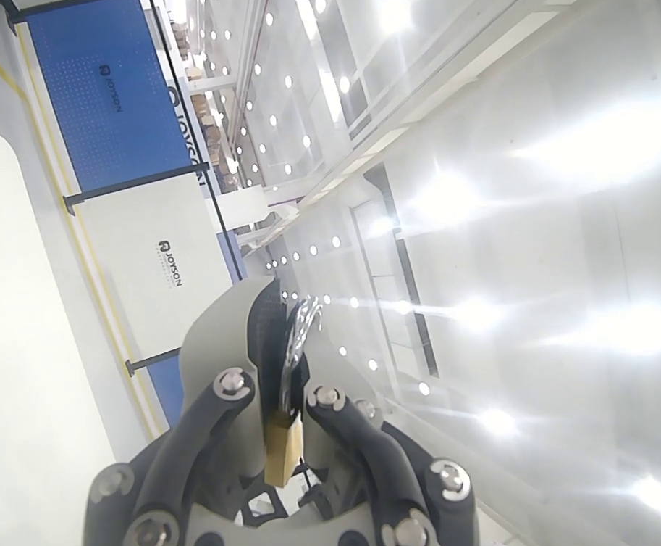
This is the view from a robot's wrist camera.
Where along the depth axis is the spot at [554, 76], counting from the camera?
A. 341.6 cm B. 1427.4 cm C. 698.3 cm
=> A.
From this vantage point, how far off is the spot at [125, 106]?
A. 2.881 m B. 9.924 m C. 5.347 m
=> A.
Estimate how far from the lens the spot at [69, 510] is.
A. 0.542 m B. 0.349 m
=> B.
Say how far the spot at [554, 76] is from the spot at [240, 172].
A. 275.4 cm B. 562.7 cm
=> B.
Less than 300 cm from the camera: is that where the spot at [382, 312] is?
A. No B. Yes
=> A.
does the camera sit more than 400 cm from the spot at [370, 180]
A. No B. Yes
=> B.
